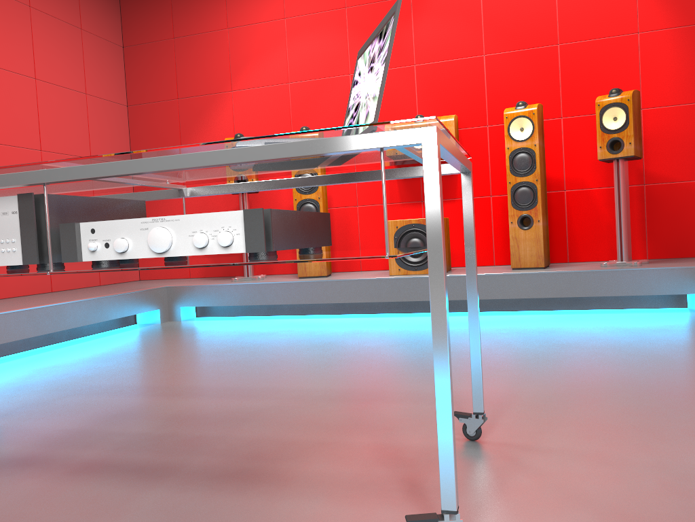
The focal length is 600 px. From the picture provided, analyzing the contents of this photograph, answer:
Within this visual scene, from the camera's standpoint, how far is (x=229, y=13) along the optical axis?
4.84 m

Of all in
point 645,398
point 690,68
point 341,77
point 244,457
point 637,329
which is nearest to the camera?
point 244,457

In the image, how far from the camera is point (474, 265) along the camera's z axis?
1431 mm

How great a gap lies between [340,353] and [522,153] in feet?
6.11

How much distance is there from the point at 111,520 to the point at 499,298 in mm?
2781

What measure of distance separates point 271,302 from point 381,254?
303 cm

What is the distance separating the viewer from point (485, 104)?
4.29 metres

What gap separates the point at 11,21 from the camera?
404 centimetres

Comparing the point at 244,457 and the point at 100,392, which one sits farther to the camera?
the point at 100,392

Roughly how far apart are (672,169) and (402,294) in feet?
6.51

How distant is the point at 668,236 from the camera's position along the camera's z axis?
157 inches

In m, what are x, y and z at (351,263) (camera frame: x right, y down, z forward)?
(0.03, 0.02, 4.65)

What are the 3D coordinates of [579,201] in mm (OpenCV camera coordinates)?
(1595, -409, 4142)

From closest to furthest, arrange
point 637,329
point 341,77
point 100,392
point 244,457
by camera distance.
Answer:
point 244,457 < point 100,392 < point 637,329 < point 341,77

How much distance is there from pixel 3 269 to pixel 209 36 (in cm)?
369

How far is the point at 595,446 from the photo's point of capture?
4.54 ft

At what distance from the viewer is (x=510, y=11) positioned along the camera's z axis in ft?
13.8

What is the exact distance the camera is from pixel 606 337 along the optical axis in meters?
2.70

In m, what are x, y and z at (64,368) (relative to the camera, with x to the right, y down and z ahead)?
(-1.28, 0.48, 2.73)

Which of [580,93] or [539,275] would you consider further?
[580,93]

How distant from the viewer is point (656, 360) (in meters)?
2.20

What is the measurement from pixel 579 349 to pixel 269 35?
3499mm

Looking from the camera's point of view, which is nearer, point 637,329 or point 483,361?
point 483,361
